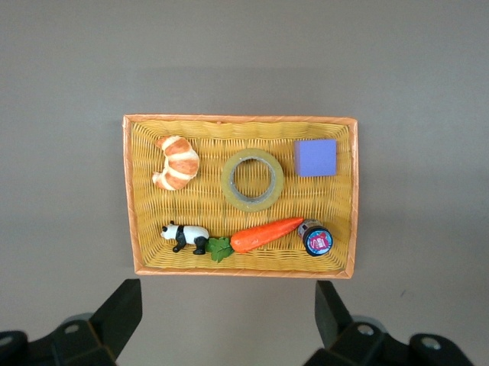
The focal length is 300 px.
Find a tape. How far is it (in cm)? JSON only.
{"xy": [245, 203], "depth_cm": 52.3}
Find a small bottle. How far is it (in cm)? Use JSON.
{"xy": [316, 238], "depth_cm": 49.4}
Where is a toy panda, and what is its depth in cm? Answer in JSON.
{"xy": [186, 234], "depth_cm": 55.1}
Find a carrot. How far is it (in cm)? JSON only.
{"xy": [245, 240], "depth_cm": 54.8}
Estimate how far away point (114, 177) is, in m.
0.573
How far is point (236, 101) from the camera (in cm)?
55.3
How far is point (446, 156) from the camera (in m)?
0.564
